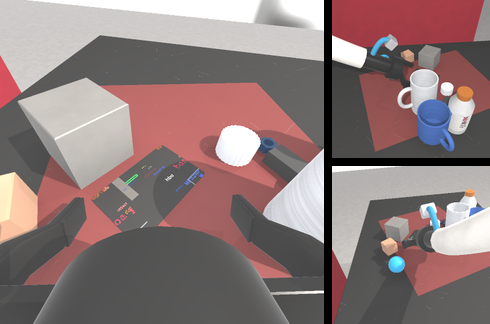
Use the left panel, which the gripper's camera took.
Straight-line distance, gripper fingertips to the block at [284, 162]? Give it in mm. About 120 millimeters straight-line.
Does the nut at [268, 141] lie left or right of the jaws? Right, I think.
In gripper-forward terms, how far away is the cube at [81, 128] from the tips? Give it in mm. Still 9 millimeters.
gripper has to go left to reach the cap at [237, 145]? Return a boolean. false
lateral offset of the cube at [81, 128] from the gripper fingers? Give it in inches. 1.9 inches to the left.
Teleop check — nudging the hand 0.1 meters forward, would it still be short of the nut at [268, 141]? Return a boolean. false
